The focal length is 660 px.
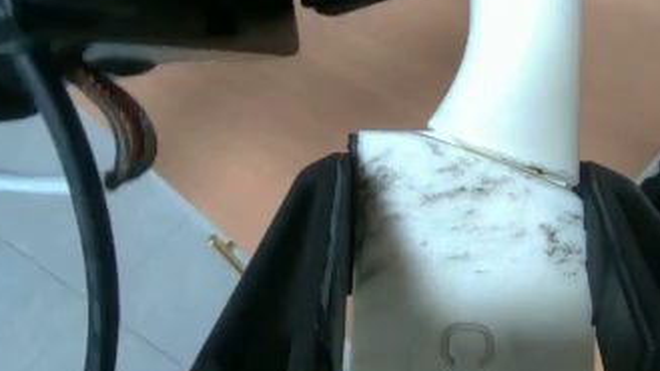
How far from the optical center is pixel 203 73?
0.74 metres

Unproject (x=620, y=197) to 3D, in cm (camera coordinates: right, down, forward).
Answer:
(4.9, 0.2, 10.5)

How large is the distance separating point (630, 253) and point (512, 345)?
0.03 metres

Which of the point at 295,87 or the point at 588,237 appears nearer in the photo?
the point at 588,237

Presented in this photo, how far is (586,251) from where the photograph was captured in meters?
0.11

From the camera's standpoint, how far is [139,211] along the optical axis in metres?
1.08

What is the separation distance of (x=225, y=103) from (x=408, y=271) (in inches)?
23.67

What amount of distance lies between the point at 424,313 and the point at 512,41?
0.167 ft

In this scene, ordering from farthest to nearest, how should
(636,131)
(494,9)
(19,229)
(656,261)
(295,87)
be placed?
(19,229), (295,87), (636,131), (494,9), (656,261)

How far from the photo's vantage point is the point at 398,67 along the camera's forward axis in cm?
62.6

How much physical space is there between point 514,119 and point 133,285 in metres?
1.08

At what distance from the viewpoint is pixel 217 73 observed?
732 mm

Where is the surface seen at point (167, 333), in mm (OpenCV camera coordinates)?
(-284, 265, 1201)

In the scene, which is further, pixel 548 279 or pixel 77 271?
pixel 77 271

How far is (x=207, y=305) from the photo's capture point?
4.066ft

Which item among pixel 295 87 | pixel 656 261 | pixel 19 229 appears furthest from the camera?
pixel 19 229

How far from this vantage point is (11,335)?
1082mm

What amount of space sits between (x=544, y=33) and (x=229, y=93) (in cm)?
60.8

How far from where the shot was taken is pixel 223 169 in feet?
2.06

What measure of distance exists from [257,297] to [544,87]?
0.203 ft

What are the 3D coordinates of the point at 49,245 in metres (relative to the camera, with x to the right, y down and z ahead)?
(-0.415, 0.091, 1.036)

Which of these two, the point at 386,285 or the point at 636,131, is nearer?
the point at 386,285

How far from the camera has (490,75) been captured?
0.378 ft
